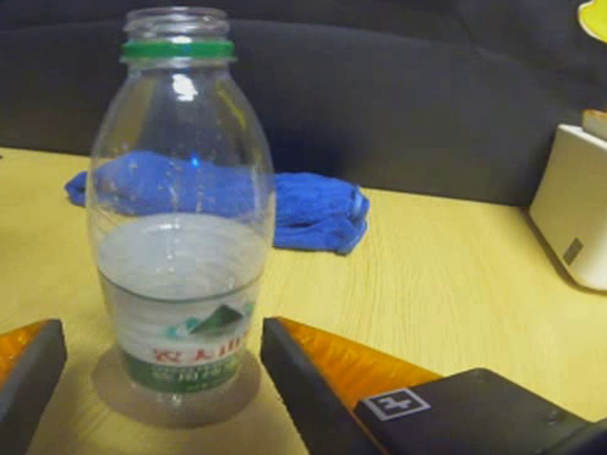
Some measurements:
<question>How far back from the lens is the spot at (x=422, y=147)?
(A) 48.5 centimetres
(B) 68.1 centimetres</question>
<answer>(A)</answer>
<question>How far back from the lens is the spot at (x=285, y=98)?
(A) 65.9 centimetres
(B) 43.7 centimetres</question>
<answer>(B)</answer>
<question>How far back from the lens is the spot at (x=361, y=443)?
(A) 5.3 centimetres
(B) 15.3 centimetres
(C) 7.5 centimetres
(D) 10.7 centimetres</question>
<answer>(C)</answer>
